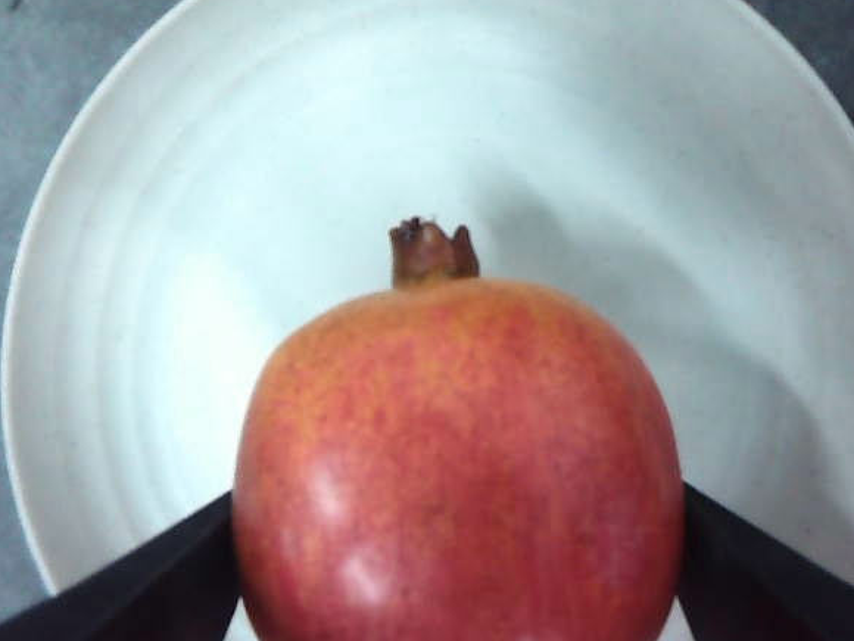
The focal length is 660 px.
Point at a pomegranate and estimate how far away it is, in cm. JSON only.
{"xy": [460, 494], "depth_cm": 8.3}
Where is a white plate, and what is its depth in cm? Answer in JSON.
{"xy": [639, 155], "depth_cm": 15.6}
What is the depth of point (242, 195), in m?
0.17
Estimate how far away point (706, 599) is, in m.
0.10
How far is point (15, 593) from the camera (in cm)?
18.7
